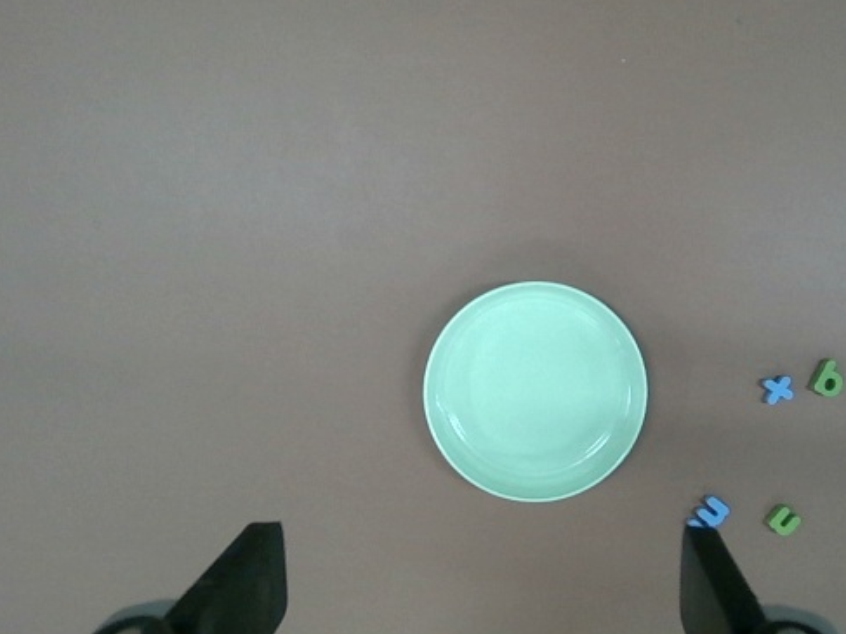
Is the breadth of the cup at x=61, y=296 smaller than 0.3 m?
I don't see any cup in this image.
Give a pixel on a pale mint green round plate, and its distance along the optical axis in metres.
x=534, y=391, 0.624 m
